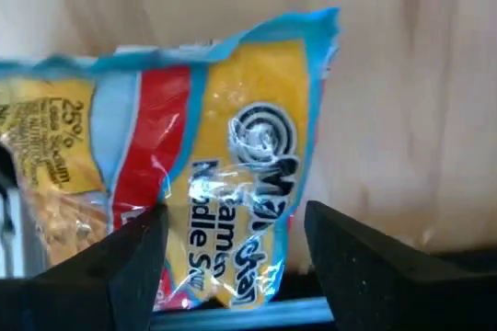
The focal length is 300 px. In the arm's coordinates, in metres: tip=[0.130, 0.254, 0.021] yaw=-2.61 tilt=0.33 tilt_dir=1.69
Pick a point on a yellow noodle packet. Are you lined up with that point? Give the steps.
Yellow noodle packet: at (190, 175)
Spot straight below the gripper: (237, 216)
Offset right in the picture ~ -0.016 m
Offset up in the picture ~ 0.024 m
Picture right, in the arm's axes = (cos(yaw), sin(yaw)) = (cos(-2.61), sin(-2.61)) = (-0.862, -0.507)
Picture up, in the arm's axes = (-sin(yaw), cos(yaw)) = (0.507, -0.862)
Move = offset right * picture right + offset up * picture up = -0.016 * (-0.862, -0.507) + 0.024 * (0.507, -0.862) = (0.026, -0.013) m
Goal = tip + move = (0.130, 0.254) + (0.026, -0.013) = (0.156, 0.241) m
Length of the move = sqrt(0.026**2 + (-0.013)**2) = 0.029 m
Lined up (within 0.02 m)? 0.029 >= 0.02, so no
